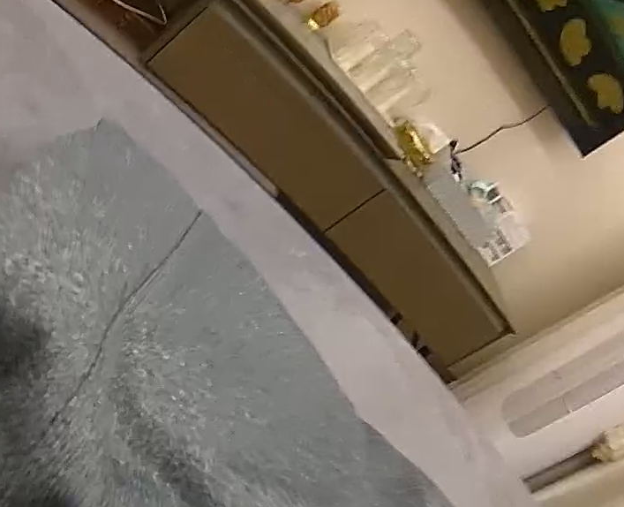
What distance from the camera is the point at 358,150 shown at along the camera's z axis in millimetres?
1454

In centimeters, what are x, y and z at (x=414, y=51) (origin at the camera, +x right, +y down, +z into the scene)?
(27.3, -51.6, 161.2)

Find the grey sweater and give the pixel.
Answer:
[93, 367]

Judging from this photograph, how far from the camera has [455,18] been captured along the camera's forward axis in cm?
165.7

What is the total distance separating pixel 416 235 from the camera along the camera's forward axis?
1573 mm

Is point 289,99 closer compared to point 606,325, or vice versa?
point 289,99

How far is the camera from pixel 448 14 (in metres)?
1.653

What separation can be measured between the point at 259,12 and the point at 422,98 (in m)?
0.535

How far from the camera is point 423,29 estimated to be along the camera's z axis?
65.94 inches

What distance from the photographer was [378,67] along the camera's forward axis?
1574mm

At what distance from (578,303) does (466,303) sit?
73.5cm

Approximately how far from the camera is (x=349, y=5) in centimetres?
163.6

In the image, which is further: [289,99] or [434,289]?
[434,289]

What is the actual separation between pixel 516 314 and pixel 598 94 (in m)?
0.849

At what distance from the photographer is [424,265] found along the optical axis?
162.0 cm

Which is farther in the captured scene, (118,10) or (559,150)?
(559,150)

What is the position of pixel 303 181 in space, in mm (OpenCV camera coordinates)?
(-16, -162, 1482)

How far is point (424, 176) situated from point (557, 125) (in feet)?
1.492
